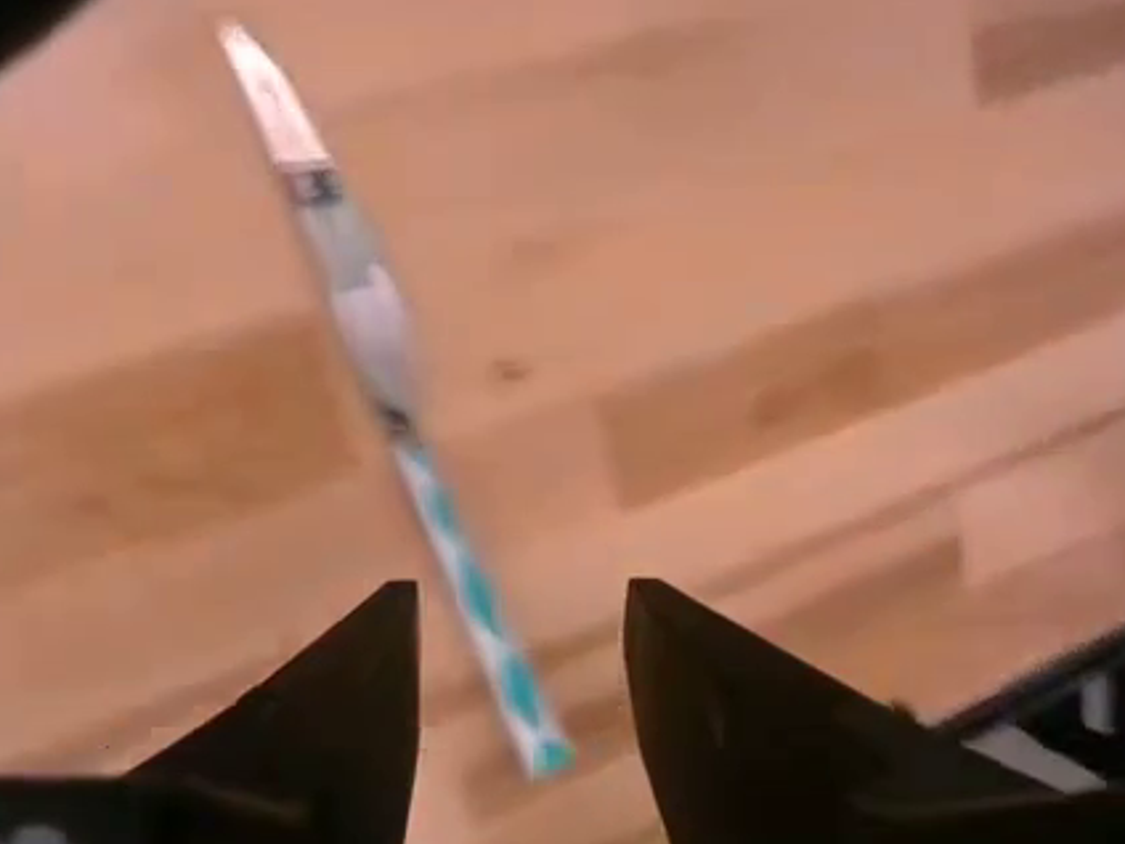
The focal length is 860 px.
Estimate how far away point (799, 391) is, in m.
0.285
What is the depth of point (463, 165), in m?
0.230
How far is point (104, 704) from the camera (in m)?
0.240
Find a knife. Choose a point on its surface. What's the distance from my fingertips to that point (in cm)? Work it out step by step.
Where the fingertips would meet: pixel (535, 621), depth ≈ 11.0 cm
Knife: pixel (370, 306), depth ≈ 23.3 cm
Ahead = object depth − fingertip depth = 23.3 − 11.0 = 12.3 cm
Right of the fingertips ≈ -3.3 cm
Down from the fingertips ≈ -6.4 cm
Distance = √(ahead² + right² + down²) = √(12.3² + (-3.3)² + (-6.4)²) = 14.3 cm
